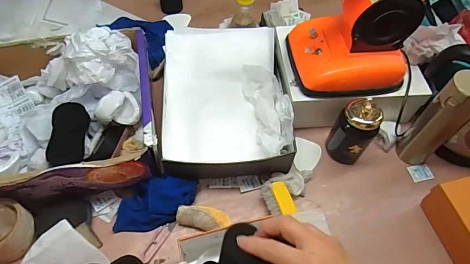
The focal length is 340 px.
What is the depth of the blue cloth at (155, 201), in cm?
65.1
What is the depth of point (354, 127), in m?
0.653
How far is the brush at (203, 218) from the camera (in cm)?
64.4
